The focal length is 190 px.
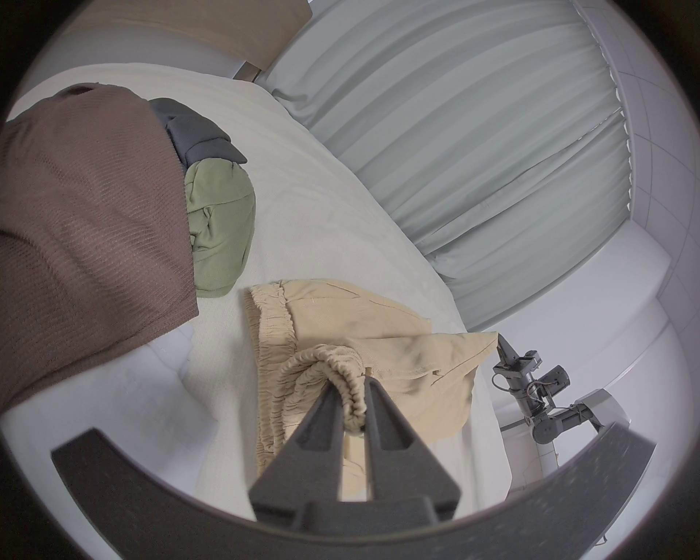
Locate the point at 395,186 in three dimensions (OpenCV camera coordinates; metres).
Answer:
(0.265, -0.554, 1.028)

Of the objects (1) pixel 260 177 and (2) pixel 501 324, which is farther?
(2) pixel 501 324

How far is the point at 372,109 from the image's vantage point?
754 mm

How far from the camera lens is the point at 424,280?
32.13 inches

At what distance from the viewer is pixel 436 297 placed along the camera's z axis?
2.742ft

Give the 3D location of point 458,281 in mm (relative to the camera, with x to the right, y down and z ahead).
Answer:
(911, 7, 1464)

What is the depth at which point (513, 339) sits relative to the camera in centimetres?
155.9

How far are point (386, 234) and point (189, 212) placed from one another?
26.78 inches

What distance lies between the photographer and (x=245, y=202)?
166 millimetres

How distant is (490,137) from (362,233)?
105.0cm

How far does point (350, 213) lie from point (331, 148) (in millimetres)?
667

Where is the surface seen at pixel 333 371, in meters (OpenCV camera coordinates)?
(-0.007, 0.040, 0.079)

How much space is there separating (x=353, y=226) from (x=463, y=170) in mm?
951

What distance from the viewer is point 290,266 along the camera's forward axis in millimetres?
217

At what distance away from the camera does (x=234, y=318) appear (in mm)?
137

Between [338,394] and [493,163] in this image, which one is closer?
[338,394]

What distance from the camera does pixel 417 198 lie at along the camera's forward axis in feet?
3.49

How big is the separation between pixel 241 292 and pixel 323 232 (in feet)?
0.64

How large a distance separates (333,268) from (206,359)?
20.7cm

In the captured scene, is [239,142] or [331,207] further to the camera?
[331,207]

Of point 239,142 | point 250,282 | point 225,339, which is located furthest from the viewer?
point 239,142

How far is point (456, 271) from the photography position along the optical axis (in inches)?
54.06

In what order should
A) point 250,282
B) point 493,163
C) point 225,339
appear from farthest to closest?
point 493,163, point 250,282, point 225,339
